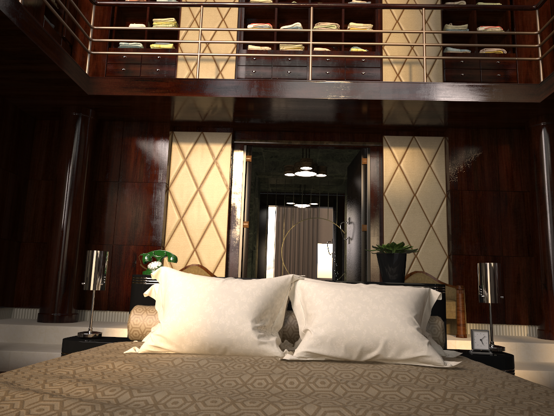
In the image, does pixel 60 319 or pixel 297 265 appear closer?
pixel 60 319

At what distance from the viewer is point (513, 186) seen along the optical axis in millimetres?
4501

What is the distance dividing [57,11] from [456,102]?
157 inches

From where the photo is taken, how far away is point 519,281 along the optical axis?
4.35 meters

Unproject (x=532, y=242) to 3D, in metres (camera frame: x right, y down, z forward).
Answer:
(2.35, 0.32, 4.41)

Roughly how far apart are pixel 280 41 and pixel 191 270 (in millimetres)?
2190

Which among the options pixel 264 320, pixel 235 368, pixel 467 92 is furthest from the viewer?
pixel 467 92

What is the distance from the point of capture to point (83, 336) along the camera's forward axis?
2129mm

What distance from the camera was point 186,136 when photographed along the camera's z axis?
4785mm

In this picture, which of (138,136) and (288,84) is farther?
(138,136)

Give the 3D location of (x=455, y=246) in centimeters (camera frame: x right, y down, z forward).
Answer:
(165, 36, 442)

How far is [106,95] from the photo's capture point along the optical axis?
4096 millimetres

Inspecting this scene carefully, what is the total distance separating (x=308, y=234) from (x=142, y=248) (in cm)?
261

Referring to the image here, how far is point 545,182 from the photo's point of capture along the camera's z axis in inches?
163

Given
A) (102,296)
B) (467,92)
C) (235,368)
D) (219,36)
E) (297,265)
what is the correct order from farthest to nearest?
(297,265) > (219,36) > (102,296) > (467,92) > (235,368)

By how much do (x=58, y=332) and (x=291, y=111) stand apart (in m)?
2.67

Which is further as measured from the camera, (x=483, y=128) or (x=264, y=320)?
(x=483, y=128)

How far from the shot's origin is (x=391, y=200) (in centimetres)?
461

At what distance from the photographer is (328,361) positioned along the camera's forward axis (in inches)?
61.0

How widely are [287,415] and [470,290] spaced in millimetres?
3940

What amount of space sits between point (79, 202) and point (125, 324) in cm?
115

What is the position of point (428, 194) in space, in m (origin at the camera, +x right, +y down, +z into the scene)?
(1.46, -0.13, 4.61)

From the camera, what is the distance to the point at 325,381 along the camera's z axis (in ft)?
3.69
